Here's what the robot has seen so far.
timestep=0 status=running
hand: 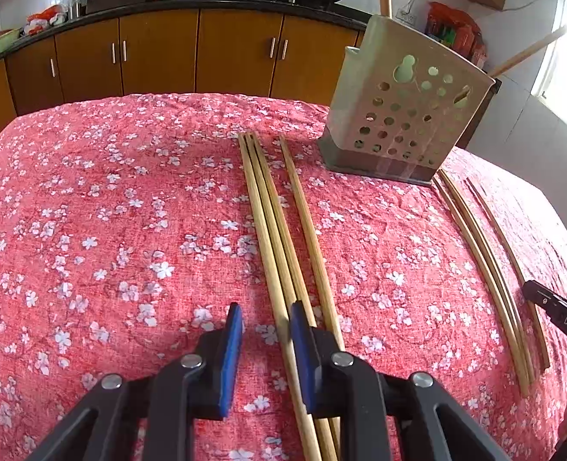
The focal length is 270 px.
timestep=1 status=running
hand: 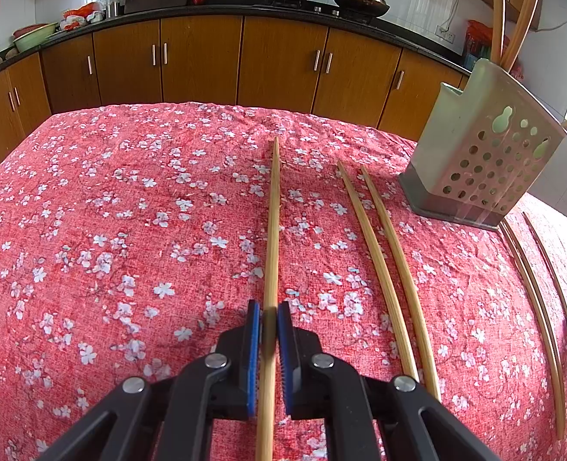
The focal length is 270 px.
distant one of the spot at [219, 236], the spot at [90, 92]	The spot at [90, 92].
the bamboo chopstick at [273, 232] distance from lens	0.162 metres.
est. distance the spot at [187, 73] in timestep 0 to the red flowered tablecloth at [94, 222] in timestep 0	1.238 metres.
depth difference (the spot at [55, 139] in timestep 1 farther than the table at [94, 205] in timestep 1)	0.054 metres.
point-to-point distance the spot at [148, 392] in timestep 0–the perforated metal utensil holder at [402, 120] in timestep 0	0.244 metres.
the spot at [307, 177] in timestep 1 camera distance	0.213 metres.
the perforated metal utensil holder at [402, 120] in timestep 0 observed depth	0.197 metres.
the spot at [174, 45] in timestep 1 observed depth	0.934 metres.
